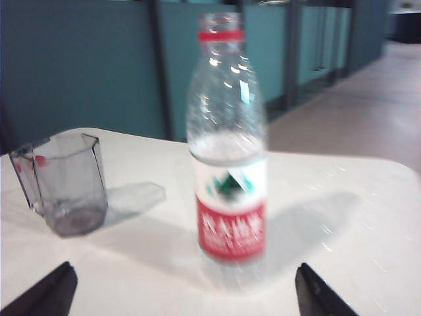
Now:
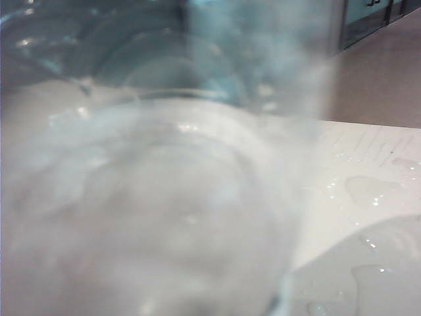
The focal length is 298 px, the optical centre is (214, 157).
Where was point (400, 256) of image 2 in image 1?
[314, 206]
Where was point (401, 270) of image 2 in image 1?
[314, 211]
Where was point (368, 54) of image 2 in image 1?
[318, 110]
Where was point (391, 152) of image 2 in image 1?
[315, 166]
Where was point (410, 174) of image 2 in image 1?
[324, 176]
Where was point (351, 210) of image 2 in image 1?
[293, 191]
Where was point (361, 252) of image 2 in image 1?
[297, 206]
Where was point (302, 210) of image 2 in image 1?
[269, 192]
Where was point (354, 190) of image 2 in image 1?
[295, 183]
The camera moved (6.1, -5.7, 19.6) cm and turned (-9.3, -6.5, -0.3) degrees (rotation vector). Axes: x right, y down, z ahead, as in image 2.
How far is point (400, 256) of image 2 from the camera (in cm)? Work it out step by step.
Match in image 1: (314, 206)
Lens distortion: small
With the camera's turn undone = (314, 206) rotated by (9.3, 6.5, 0.3) degrees = (351, 159)
Parallax in y = 159 - 256 = -97 px
Pixels from centre = 159 - 157 = 2 px
Depth = (focal length · move down - pixels from centre · move ahead) / parallax = (298 · (-5.7) - 2 · 19.6) / (-97) = (-1698.6 - 39.2) / (-97) = -1737.8 / (-97) = 17.9 cm
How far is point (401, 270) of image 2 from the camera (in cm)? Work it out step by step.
Match in image 1: (314, 211)
Lens distortion: small
With the camera's turn undone = (314, 211) rotated by (9.3, 6.5, 0.3) degrees = (351, 164)
Parallax in y = 164 - 270 = -106 px
Pixels from centre = 164 - 157 = 7 px
Depth = (focal length · move down - pixels from centre · move ahead) / parallax = (298 · (-5.7) - 7 · 19.6) / (-106) = (-1698.6 - 137.2) / (-106) = -1835.8 / (-106) = 17.3 cm
